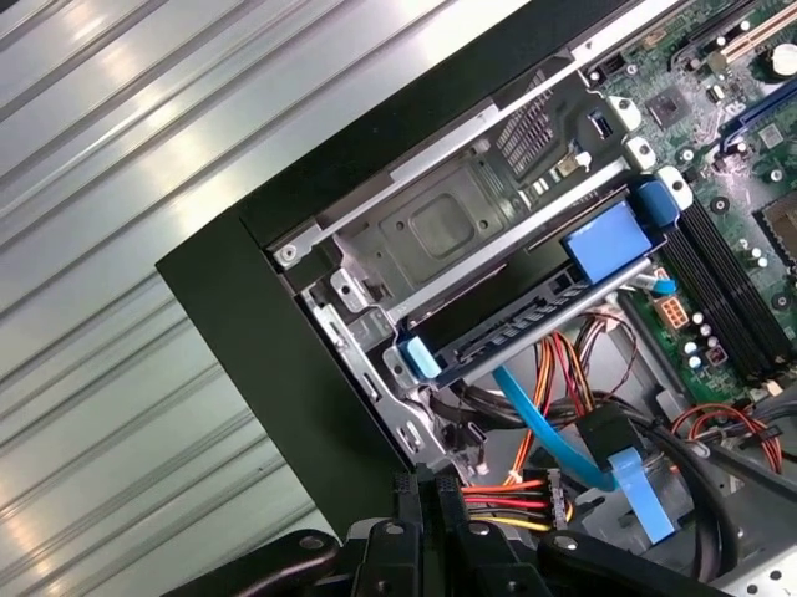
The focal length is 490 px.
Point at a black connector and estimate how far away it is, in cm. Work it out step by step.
Pixel: (607, 432)
Opposite edges: (588, 448), (631, 424)
Size in pixels = sqrt((631 - 588)^2 + (448 - 424)^2) = 49 px
Physical size ≈ 1.4 cm
Distance from the camera = focal length * physical size / size in pixels = 490 * 1.4 / 49 = 14.0 cm
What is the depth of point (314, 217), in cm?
17.3
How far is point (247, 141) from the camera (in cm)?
34.5
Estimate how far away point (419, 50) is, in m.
0.339
